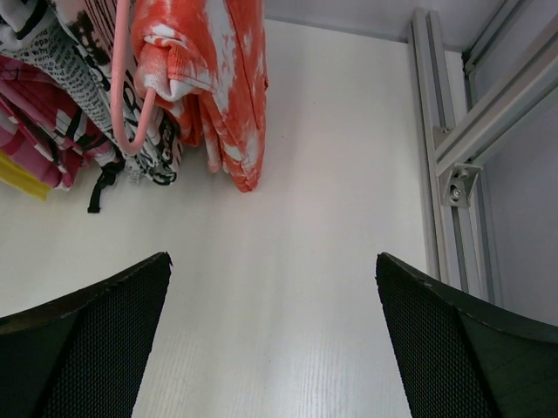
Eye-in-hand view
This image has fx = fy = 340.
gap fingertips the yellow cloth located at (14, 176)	35.5 cm.
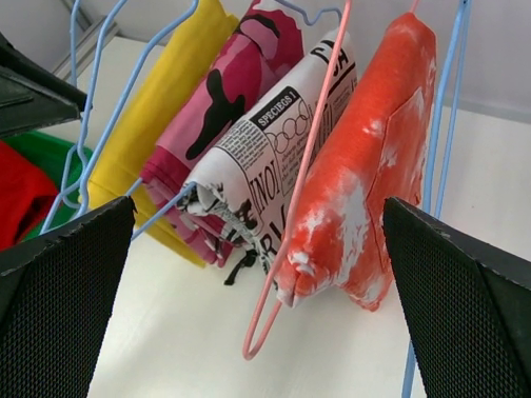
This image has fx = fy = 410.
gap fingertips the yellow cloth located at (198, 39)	33.9 cm.
